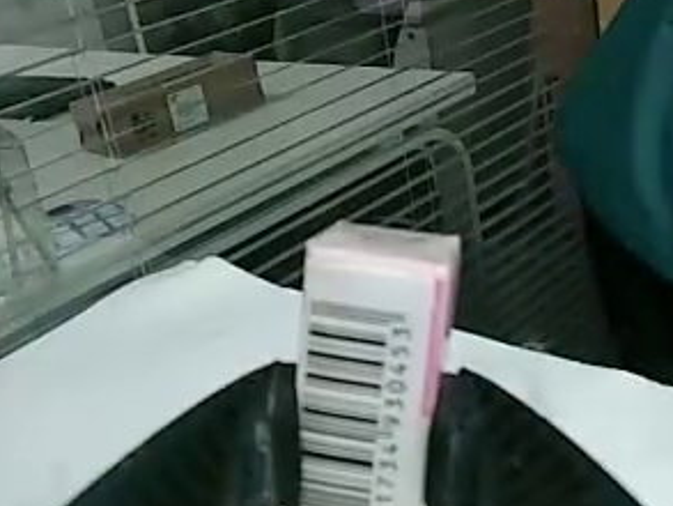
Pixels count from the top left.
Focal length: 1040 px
Estimate, in the real 3D scene, the distance from the small white box near (361, 447) to the spot at (223, 152).
75.7 centimeters
Give the 3D distance separating the spot at (352, 396) and the spot at (1, 343).
69.0 centimeters
Which is nearer in depth, the spot at (476, 70) or the spot at (352, 396)?
The spot at (352, 396)
Compute the depth of the spot at (79, 111) in camera coordinates.
77.5 centimeters
distance from camera to the spot at (182, 385)?
63.3 centimeters
How far does the spot at (182, 385) sit from the spot at (497, 118)?
58.0 centimeters
Determine whether the small white box near (361, 447) is located at a distance greater than 23 centimeters from the camera.
No
Tell me how far into the scene the spot at (497, 118) sits, measured from the camera.
109.9 centimeters
